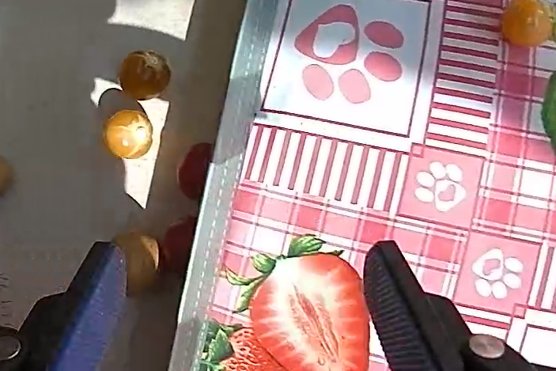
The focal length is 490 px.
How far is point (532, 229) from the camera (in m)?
0.157
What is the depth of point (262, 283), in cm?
19.1
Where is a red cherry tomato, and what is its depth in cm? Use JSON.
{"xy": [186, 179], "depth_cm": 19.7}
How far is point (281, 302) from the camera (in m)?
0.186
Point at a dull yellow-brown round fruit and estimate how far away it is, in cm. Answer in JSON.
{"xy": [138, 247], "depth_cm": 18.6}
